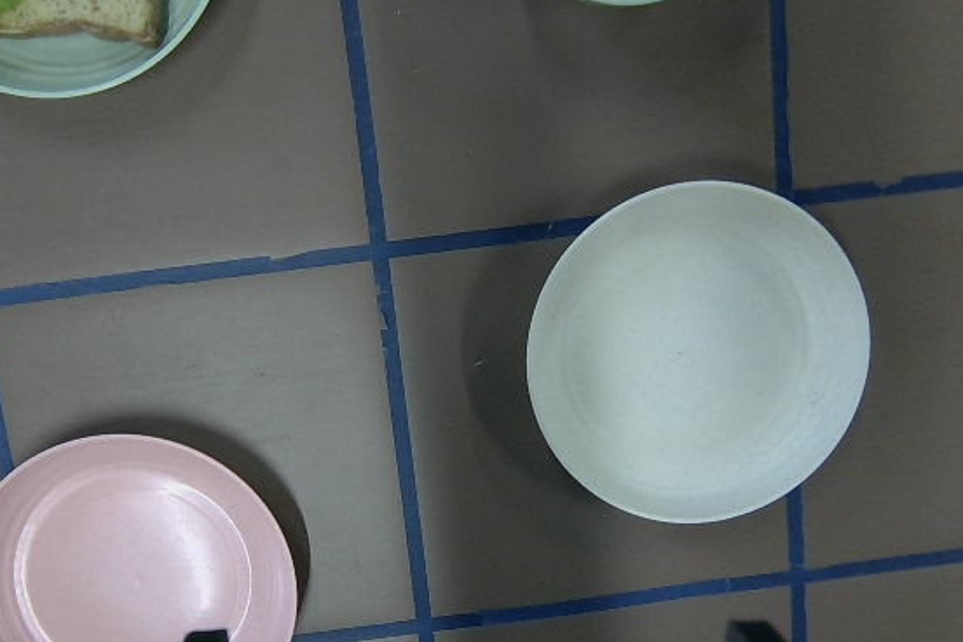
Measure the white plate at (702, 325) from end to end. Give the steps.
Real span ≈ 20.0 cm
Endpoints: (527, 351), (867, 351)
Span in the image = 867 - 527 = 340 px
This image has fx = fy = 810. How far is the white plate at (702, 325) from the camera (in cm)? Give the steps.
Depth = focal length * real span / span in the image = 810 * 20.0 / 340 = 47.6 cm
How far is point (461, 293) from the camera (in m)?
0.487
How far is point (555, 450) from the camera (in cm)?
47.9
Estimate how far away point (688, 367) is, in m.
0.492
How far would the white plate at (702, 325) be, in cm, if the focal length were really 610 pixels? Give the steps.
Depth = focal length * real span / span in the image = 610 * 20.0 / 340 = 35.9 cm
